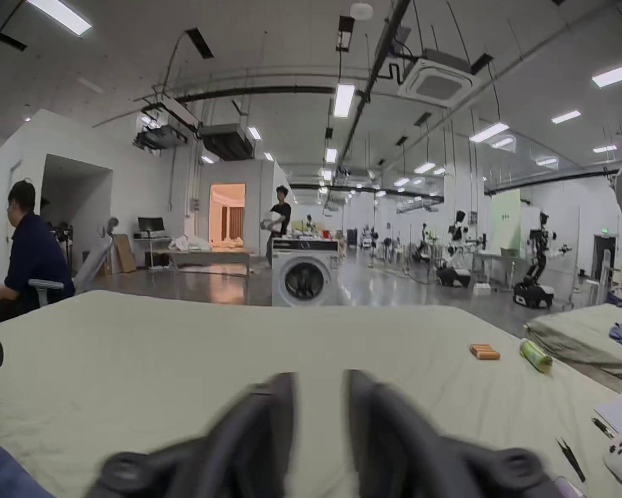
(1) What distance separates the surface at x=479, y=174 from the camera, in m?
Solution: Approximately 5.934m.
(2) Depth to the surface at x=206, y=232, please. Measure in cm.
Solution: 694.9cm.
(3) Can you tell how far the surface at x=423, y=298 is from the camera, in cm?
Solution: Roughly 347.9cm.
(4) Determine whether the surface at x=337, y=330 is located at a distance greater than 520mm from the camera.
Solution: Yes
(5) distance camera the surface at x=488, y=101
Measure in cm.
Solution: Looks like 489.4cm.
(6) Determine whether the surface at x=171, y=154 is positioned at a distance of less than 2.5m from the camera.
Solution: No
